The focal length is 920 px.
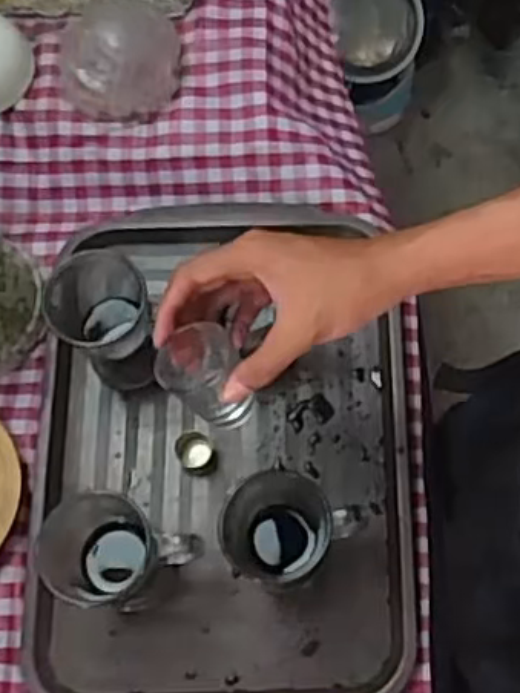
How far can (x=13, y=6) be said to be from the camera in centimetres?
88.4

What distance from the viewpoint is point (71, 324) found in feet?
2.29

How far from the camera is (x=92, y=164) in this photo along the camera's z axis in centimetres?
86.6

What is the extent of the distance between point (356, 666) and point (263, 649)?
75mm

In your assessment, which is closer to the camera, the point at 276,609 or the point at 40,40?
the point at 276,609

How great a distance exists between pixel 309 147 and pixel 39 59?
27.3 centimetres

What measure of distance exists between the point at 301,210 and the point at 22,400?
29.7 cm

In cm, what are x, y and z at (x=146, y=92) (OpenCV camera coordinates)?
(-10.4, -23.7, 85.7)

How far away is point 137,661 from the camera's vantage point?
0.75 meters

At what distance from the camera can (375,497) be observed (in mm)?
770

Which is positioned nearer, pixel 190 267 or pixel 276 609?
pixel 190 267

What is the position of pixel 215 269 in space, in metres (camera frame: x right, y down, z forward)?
(-0.025, -0.046, 0.539)

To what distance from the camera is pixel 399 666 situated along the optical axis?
0.72 m

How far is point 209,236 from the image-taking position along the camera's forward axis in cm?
85.0

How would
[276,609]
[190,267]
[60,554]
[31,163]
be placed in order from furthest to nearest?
1. [31,163]
2. [276,609]
3. [60,554]
4. [190,267]

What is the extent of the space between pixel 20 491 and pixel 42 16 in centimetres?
44.8

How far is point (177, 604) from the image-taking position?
29.98 inches

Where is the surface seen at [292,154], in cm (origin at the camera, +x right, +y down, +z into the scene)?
(3.1, -18.0, 84.7)

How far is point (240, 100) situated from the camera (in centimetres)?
85.3

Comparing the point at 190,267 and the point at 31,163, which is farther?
the point at 31,163

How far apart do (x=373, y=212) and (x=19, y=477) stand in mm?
383

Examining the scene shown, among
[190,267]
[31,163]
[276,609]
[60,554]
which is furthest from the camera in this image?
[31,163]

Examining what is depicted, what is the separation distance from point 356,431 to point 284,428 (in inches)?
2.44
